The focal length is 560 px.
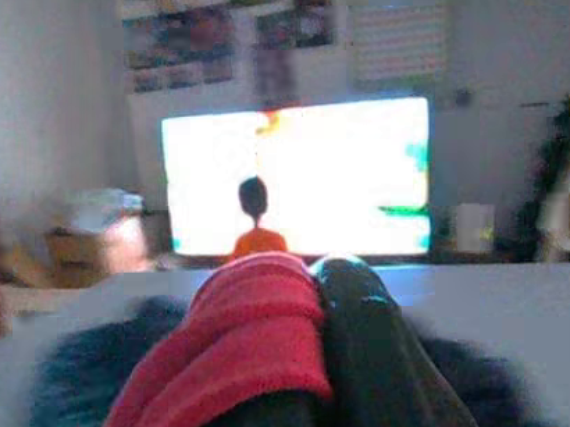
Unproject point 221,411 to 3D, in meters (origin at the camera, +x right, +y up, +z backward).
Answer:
(-0.007, -0.021, -0.058)

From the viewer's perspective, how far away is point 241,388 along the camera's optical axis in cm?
5.8

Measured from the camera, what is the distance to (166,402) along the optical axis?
0.196 ft

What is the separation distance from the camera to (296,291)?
0.078 meters

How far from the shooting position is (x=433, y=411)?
5.9 centimetres

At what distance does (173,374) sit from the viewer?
0.217ft

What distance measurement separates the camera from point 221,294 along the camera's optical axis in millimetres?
79

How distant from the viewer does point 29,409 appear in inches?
17.03

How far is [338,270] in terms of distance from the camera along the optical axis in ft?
0.293

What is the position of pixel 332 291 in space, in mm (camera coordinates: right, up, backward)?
(7, -11, -81)

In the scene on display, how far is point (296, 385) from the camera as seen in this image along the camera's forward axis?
6.0cm

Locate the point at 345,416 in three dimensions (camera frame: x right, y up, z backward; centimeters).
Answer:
(0.6, -2.2, -5.9)
